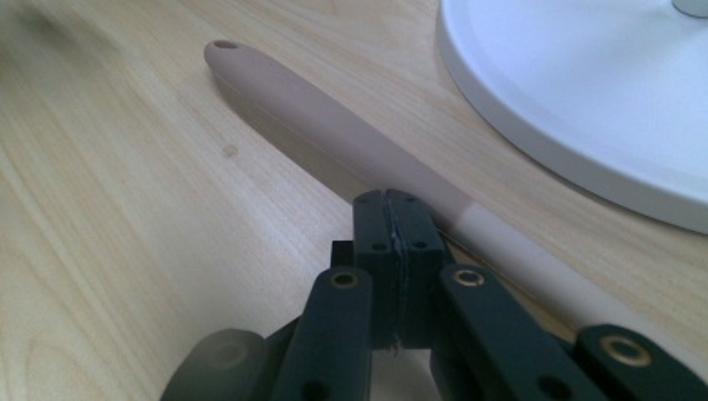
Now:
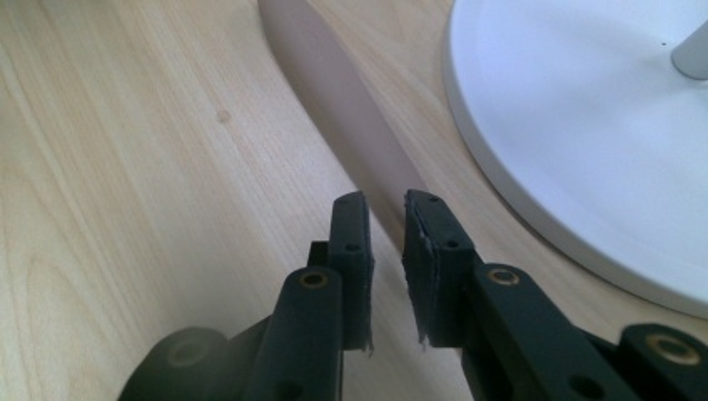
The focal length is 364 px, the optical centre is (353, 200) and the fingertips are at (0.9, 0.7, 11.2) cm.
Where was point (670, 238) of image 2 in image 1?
out of view
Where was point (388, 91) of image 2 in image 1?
[396, 94]
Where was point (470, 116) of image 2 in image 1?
[491, 95]
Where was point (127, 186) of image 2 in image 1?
[135, 240]
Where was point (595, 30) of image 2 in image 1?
out of view
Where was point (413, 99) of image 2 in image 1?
[424, 96]
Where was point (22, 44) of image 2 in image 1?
[12, 125]
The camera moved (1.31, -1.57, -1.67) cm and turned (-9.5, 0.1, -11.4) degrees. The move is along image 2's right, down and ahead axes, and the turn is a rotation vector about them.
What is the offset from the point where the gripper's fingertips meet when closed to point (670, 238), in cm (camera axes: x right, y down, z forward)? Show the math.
Match in image 1: out of view, so can't triangulate
Depth ≈ 12.4 cm
Right of the camera = (x − centre x) × depth ÷ focal length = (670 − 353) × 12.4 ÷ 364 = 10.8 cm
Down from the camera = (y − centre y) × depth ÷ focal length = (238 − 200) × 12.4 ÷ 364 = 1.3 cm
From the fingertips = (right, down, depth) − fingertips = (10.8, 1.3, 12.4) − (0.9, 0.7, 11.2) = (9.9, 0.6, 1.2) cm
Between the fingers? no
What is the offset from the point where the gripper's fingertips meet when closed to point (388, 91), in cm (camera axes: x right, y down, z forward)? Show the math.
Match in image 1: (396, 94)
Lens distortion: small
Corrected for the turn = (396, 94) rotated by (9.5, -0.1, 11.4) degrees = (426, 37)
Disparity in y = 37 − 91 = -54 px
Pixels from centre = 37 − 200 = -163 px
Depth = (focal length × move down − pixels from centre × move ahead) ÷ disparity = (364 × (-1.57) − (-163) × (-1.67)) ÷ (-54) = (-571.48 − 272.21) ÷ (-54) = -843.69 ÷ (-54) = 15.6 cm
Right of the camera = (x − centre x) × depth ÷ focal length = (388 − 353) × 15.6 ÷ 364 = 1.5 cm
Down from the camera = (y − centre y) × depth ÷ focal length = (91 − 200) × 15.6 ÷ 364 = -4.7 cm
From the fingertips = (right, down, depth) − fingertips = (1.5, -4.7, 15.6) − (0.9, 0.7, 11.2) = (0.6, -5.4, 4.4) cm
Between the fingers? no
